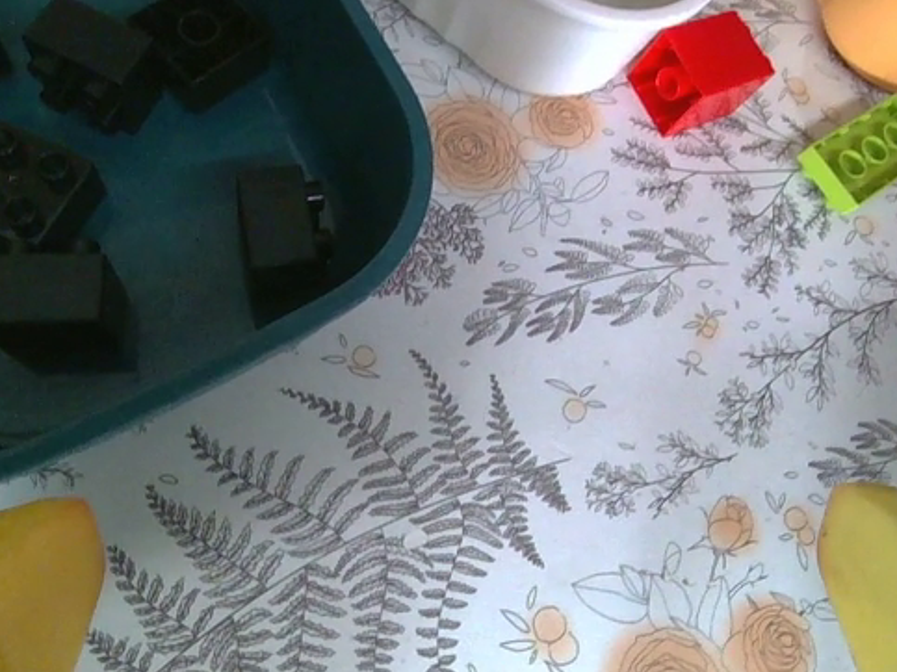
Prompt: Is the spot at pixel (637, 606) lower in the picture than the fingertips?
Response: Yes.

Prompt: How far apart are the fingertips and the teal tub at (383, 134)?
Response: The gap is 134 mm.

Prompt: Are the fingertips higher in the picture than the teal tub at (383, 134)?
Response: No.

